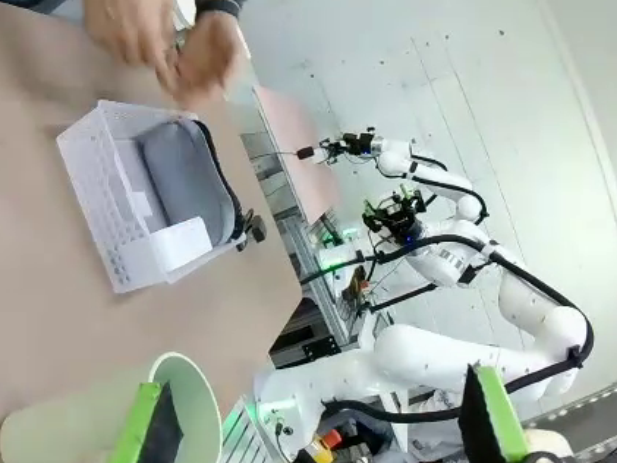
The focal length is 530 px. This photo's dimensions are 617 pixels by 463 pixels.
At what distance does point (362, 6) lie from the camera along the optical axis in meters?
3.150

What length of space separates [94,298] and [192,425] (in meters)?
0.222

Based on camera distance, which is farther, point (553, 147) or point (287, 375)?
point (553, 147)

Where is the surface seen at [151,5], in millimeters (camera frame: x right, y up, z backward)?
(-157, 230, -489)

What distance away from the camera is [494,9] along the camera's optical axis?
297.1cm

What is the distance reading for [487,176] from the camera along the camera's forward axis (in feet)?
10.537

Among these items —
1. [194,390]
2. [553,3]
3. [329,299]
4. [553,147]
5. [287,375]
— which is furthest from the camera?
[553,147]

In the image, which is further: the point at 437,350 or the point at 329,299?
the point at 329,299

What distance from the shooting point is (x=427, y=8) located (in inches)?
120.78

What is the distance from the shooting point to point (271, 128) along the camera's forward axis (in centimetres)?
201.9

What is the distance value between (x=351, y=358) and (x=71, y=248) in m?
0.694

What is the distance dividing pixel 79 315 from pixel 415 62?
9.965 ft

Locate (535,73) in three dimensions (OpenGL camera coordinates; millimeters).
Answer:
(1420, 969, -3004)

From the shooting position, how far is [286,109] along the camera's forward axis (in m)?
2.379

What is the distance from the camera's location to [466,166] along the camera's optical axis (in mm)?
3229

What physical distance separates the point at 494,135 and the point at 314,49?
1.264 metres

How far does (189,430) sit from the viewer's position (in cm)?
36.6

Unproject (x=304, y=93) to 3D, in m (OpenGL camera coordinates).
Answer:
(-0.023, 0.891, -3.347)

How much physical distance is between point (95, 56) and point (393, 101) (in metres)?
2.739

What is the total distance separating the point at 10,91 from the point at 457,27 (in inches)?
120.61

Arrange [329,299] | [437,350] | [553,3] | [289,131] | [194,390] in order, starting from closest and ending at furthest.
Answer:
[194,390] < [437,350] < [329,299] < [289,131] < [553,3]

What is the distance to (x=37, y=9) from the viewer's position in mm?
693

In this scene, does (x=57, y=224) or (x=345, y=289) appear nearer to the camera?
(x=57, y=224)
